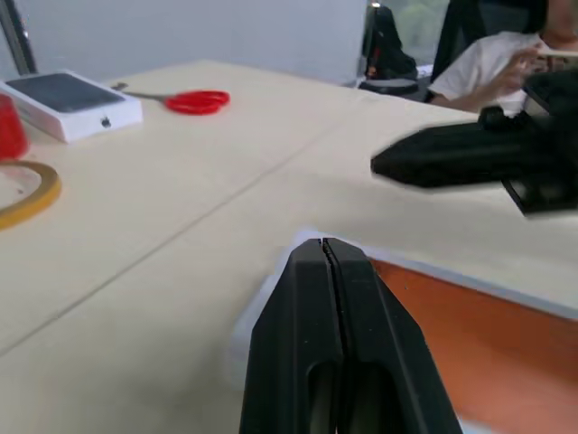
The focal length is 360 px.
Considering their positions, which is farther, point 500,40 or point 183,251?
point 500,40

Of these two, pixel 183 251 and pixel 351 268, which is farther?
pixel 183 251

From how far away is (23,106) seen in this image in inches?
15.95

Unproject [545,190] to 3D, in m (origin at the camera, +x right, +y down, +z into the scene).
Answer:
(0.117, -0.013, 0.162)

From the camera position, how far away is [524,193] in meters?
0.165

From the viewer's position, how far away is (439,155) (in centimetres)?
16.3

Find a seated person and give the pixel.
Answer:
[492,54]

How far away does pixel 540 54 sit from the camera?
2.781 ft

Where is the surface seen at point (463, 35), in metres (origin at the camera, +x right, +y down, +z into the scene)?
(0.463, -0.489, 0.939)

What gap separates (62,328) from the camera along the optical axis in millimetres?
188

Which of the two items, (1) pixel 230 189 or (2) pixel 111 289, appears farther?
(1) pixel 230 189

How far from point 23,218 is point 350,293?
289mm

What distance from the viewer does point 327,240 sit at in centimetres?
9.2

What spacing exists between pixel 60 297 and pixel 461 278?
242 mm

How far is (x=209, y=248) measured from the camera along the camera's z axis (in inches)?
9.82

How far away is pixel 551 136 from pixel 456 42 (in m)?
0.976

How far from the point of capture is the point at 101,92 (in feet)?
1.468
